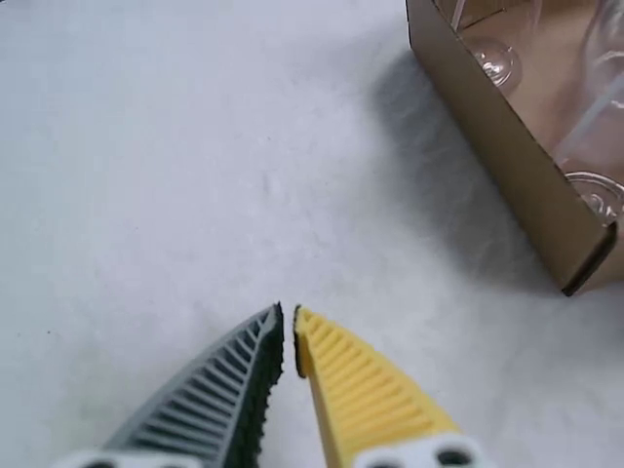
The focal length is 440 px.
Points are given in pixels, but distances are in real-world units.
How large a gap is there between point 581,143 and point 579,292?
0.065 metres

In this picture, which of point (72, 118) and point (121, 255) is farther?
point (72, 118)

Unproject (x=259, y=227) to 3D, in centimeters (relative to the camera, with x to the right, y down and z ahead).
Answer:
(-2.6, -0.3, 21.1)

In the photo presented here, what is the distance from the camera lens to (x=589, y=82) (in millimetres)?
199

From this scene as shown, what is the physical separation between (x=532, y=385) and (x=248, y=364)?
0.114 meters

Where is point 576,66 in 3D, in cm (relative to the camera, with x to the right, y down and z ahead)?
(12.2, -7.8, 20.5)

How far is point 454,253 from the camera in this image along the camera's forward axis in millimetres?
186

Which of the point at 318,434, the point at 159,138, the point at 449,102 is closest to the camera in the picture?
the point at 318,434

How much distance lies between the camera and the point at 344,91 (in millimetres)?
237

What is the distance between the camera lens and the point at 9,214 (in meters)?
0.249

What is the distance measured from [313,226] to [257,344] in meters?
0.102

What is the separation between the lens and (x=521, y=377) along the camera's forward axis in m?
0.162

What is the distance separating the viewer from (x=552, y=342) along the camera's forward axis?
0.542ft

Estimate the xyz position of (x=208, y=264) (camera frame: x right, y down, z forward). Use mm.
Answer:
(-50, 14, 208)

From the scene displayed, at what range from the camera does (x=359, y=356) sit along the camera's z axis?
4.16 inches

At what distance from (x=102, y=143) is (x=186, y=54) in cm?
7.7

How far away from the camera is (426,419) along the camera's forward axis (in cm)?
8.5

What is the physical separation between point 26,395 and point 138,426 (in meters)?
0.156

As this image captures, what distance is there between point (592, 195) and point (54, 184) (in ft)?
0.892

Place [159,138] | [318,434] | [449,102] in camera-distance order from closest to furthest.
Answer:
[318,434]
[449,102]
[159,138]

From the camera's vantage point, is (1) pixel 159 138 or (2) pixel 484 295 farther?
(1) pixel 159 138

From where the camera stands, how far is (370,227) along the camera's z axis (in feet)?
0.654
